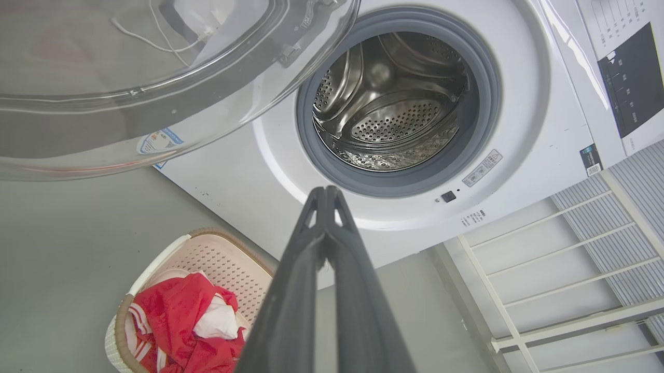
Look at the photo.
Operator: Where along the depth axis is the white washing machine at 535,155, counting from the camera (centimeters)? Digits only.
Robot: 43.9
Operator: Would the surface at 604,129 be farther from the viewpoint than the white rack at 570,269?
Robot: no
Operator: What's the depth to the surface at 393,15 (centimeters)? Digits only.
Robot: 37.0
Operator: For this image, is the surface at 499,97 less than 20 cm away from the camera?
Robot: no
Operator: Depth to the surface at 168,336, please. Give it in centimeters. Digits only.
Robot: 38.2
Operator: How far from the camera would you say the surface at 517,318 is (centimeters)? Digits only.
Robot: 171.0
